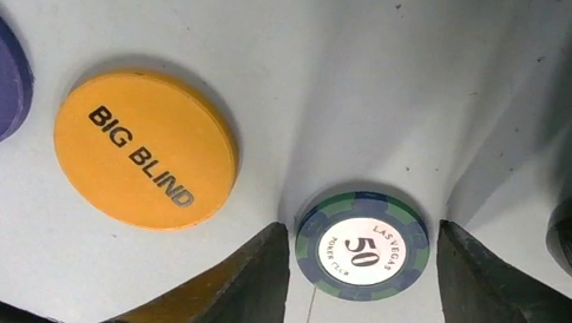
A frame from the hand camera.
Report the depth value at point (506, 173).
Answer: roughly 132 millimeters
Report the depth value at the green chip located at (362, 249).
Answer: roughly 149 millimeters
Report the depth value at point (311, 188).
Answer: roughly 143 millimeters
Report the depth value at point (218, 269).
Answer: roughly 108 millimeters
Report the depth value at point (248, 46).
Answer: roughly 126 millimeters
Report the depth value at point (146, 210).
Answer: roughly 151 millimeters
